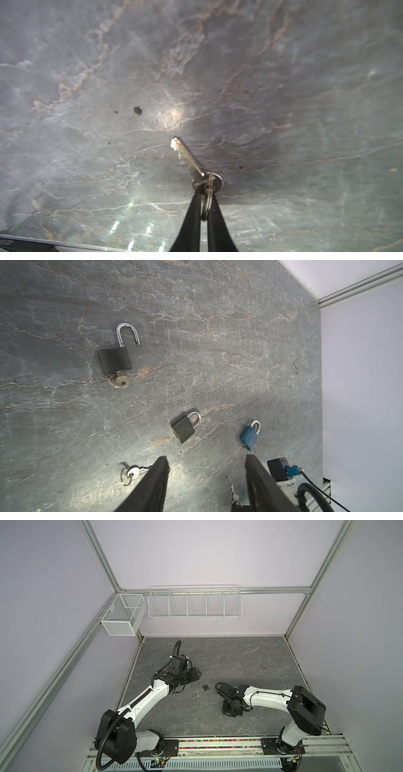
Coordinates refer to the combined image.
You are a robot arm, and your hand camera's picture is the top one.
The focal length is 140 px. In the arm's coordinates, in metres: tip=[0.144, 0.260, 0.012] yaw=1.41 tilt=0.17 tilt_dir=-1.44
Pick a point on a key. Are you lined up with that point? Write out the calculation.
Key: at (188, 160)
Where the gripper would land: (202, 197)
Error right in the image: about -0.008 m
Error up in the image: about 0.032 m
Image right, in the arm's axes = (cos(yaw), sin(yaw)) = (cos(1.41), sin(1.41)) = (0.160, 0.987)
Image up, in the arm's axes = (-sin(yaw), cos(yaw)) = (-0.987, 0.160)
Move = error right * image right + error up * image up = -0.008 * (0.160, 0.987) + 0.032 * (-0.987, 0.160) = (-0.033, -0.003) m
New position = tip + move = (0.144, 0.260) + (-0.033, -0.003) = (0.111, 0.257) m
Distance to move = sqrt((-0.033)^2 + (-0.003)^2) = 0.033 m
Lined up (within 0.02 m)? 0.033 >= 0.02, so no
